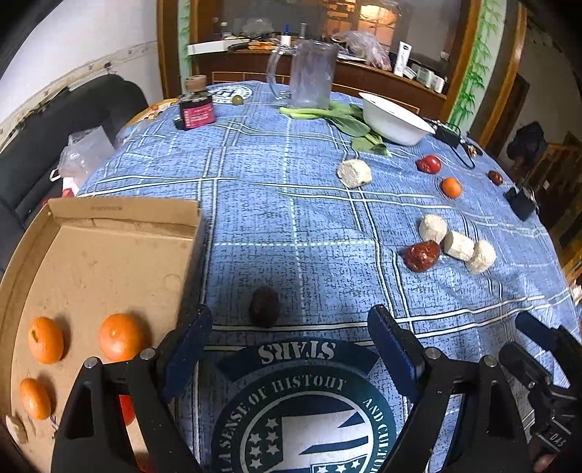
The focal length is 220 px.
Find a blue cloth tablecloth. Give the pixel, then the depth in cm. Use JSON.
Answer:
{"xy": [291, 204], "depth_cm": 20.4}

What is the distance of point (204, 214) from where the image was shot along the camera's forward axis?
0.193 metres

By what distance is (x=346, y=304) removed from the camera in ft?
0.515

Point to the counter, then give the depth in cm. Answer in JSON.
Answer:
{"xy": [262, 197], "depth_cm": 20.5}

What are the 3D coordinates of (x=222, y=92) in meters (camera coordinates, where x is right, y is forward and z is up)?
(-0.154, 0.406, 0.346)

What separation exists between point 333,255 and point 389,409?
0.129m

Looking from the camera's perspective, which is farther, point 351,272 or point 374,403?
point 351,272

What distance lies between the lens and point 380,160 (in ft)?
0.846

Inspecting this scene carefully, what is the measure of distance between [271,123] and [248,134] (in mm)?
59

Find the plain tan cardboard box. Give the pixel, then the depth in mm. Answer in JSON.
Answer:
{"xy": [109, 255], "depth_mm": 150}

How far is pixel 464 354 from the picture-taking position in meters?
0.129

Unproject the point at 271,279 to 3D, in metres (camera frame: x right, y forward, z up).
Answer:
(-0.014, 0.163, -0.025)

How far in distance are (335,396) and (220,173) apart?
22.7cm

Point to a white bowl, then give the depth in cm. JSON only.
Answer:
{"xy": [395, 120], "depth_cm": 28.4}

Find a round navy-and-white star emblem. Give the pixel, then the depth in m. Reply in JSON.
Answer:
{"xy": [306, 418], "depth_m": 0.106}

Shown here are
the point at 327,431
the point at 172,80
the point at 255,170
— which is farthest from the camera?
the point at 172,80

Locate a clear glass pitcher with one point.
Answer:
(313, 75)

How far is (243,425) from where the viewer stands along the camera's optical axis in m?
0.098

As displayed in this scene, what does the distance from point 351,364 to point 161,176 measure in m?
0.246

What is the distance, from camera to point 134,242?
0.532ft

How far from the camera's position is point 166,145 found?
0.798ft

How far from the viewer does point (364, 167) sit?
0.225 metres
